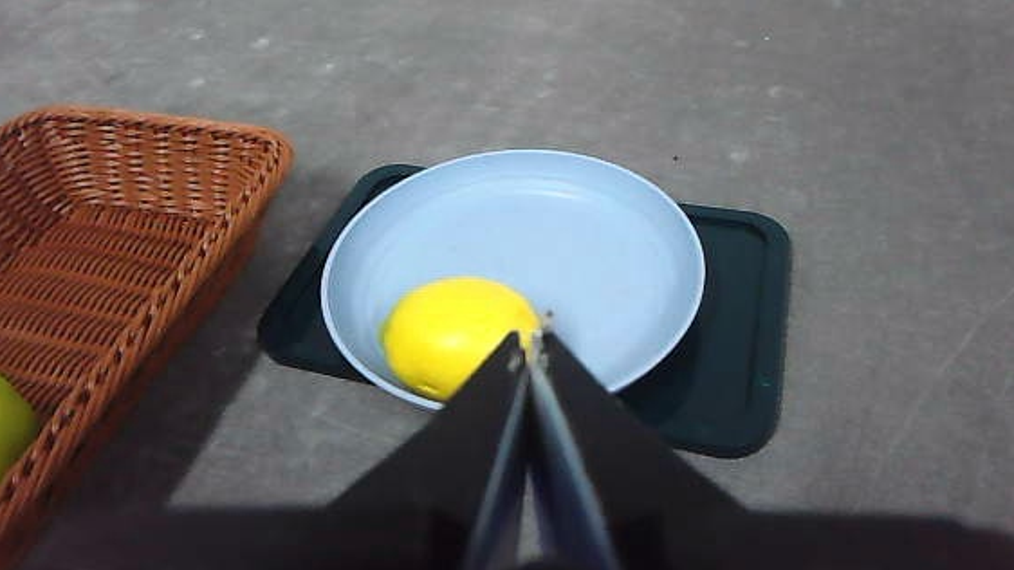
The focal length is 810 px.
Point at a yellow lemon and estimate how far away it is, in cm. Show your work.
Location: (451, 332)
Opposite edges: (391, 371), (512, 288)
Apparent size = sqrt((512 - 391)^2 + (371 - 288)^2) = 147 px
Physical size ≈ 6.6 cm
Distance = focal length * physical size / apparent size = 810 * 6.6 / 147 = 36.4 cm
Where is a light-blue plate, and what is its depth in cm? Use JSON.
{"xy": [569, 235], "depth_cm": 46.8}
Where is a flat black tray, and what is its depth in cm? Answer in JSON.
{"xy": [740, 307], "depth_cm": 42.7}
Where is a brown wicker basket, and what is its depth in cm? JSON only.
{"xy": [100, 235], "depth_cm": 48.9}
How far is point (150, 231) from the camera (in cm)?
49.0
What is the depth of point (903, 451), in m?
0.362
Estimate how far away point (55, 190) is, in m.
0.501
